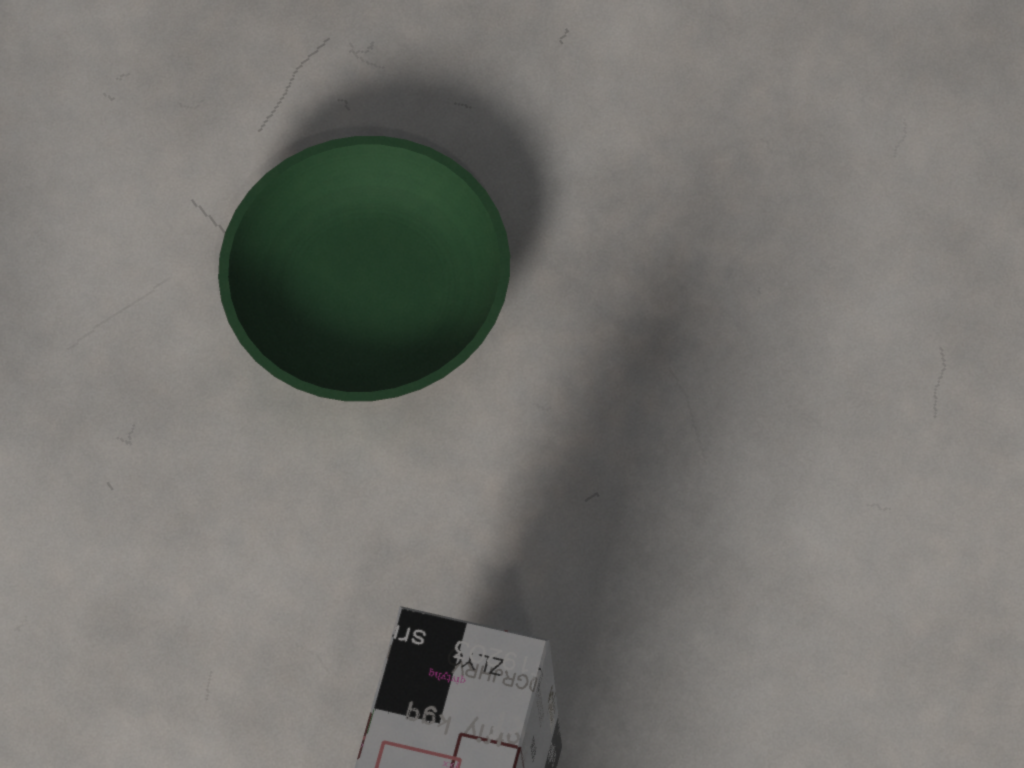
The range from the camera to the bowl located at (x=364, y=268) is 1081 millimetres.
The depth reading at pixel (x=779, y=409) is 1061 millimetres.
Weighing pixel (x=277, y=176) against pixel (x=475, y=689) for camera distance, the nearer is pixel (x=475, y=689).
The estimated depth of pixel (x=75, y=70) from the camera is 1116 millimetres.
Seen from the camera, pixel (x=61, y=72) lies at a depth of 1116 millimetres.
